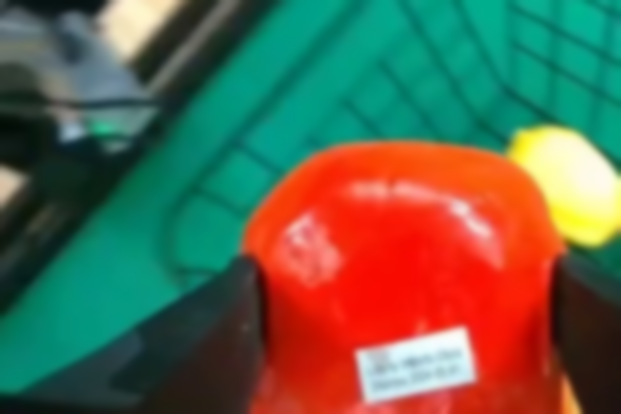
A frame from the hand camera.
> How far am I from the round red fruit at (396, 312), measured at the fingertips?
1.4 centimetres
